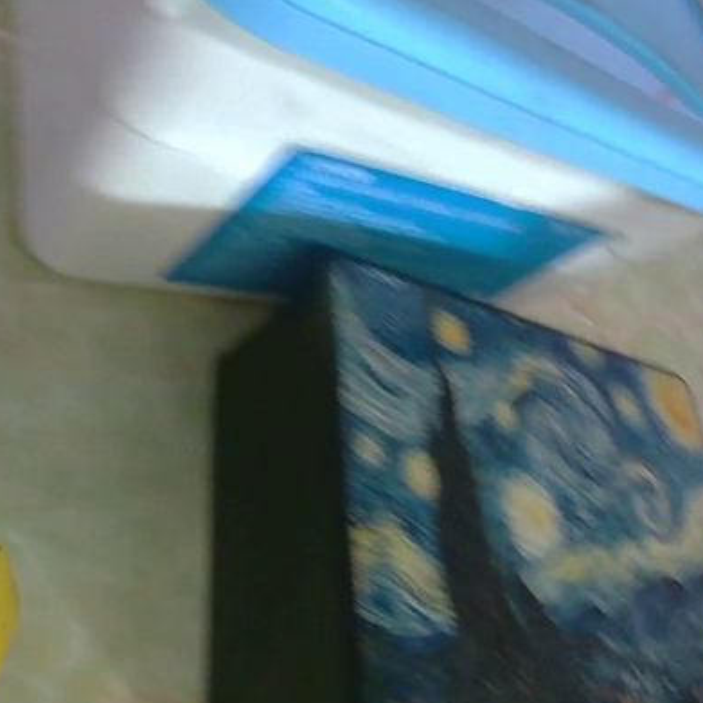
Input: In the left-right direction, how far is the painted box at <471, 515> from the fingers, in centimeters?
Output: Looks like 3.6 cm to the right.
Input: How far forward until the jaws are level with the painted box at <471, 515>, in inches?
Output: Approx. 4.2 in.
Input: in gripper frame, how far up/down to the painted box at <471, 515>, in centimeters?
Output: It's 10.2 cm down.
